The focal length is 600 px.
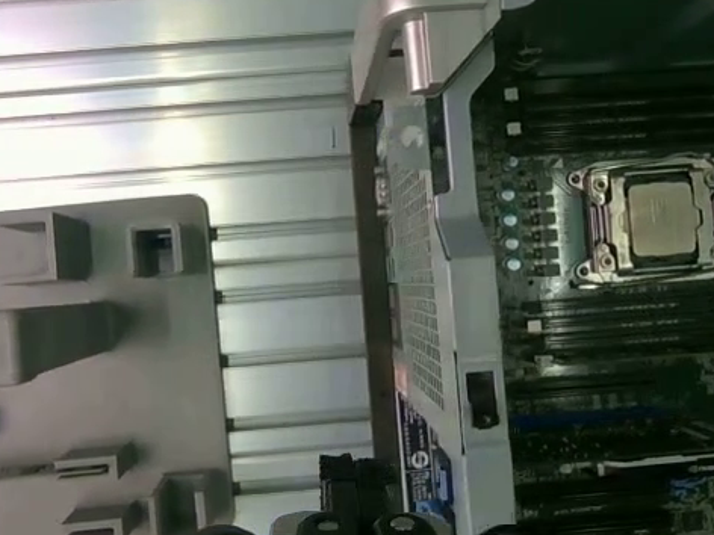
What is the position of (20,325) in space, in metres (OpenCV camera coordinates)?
(-0.130, 0.023, 0.222)

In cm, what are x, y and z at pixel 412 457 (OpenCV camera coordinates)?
(3.2, 11.2, 35.9)

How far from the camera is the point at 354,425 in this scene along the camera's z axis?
375 millimetres

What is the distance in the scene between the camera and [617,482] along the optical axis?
36.7 cm

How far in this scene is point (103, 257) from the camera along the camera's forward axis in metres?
0.357

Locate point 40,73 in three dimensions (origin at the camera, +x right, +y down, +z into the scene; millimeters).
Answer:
(-201, -123, 362)

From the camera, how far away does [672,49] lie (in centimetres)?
34.8

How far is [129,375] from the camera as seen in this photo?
1.171 ft

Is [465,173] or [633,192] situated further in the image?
[633,192]

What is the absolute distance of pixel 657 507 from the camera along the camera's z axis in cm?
37.0

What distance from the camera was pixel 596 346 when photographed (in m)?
0.368

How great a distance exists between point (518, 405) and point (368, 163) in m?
0.169

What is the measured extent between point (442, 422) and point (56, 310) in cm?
18.3

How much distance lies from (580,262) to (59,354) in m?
0.293

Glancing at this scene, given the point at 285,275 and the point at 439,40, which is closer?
the point at 439,40

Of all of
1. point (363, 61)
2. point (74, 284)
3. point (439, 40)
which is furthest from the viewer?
point (74, 284)

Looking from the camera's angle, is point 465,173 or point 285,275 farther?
point 285,275

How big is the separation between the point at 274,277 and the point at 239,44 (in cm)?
14.9

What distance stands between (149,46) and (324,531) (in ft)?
1.127

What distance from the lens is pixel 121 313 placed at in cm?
35.7

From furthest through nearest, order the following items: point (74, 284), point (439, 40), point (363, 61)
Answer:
point (74, 284)
point (363, 61)
point (439, 40)

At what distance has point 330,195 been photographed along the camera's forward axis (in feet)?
1.233

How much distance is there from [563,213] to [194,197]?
22.5 centimetres
